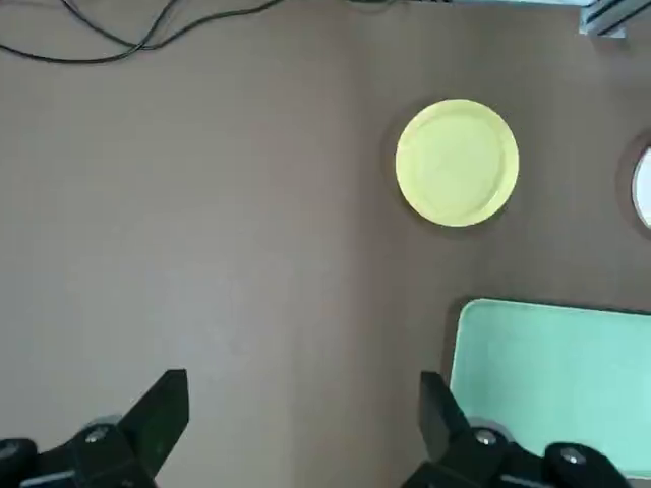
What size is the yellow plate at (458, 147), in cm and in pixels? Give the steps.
Real size: about 18.5 cm
Edge pixels: (457, 100), (457, 226)
Apparent size = 226 - 100 = 126 px
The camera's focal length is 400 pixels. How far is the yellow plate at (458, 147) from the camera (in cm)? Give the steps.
Depth = focal length * real size / apparent size = 400 * 18.5 / 126 = 58.7 cm
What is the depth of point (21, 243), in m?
0.571
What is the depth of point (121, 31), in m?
0.561
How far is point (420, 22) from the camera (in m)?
0.582
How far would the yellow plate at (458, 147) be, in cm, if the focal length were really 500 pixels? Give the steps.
Depth = focal length * real size / apparent size = 500 * 18.5 / 126 = 73.4 cm
